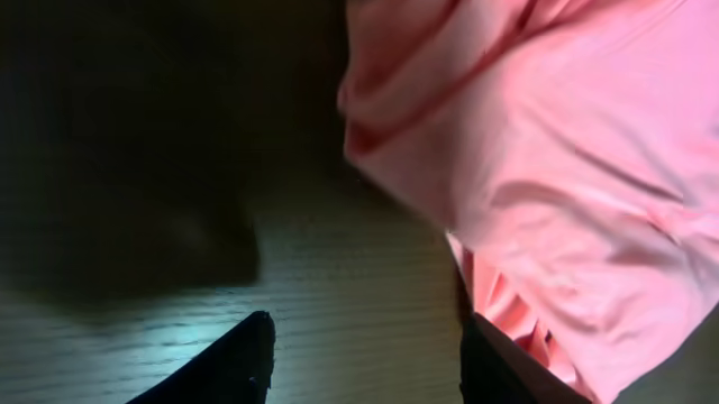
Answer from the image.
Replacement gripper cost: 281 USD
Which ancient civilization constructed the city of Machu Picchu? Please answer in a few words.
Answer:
The Inca civilization
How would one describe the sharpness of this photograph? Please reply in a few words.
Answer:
Rather soft and blurry
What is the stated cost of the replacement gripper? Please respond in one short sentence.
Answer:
The stated cost of the replacement gripper is 281 USD.
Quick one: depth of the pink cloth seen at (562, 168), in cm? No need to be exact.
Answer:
About 15cm from the camera.
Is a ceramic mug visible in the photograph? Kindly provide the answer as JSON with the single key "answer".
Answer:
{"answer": "no"}
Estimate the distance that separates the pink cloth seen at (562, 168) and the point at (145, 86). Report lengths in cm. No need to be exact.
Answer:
~15cm
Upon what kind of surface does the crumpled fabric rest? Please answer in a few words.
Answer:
A dark, wood-like surface
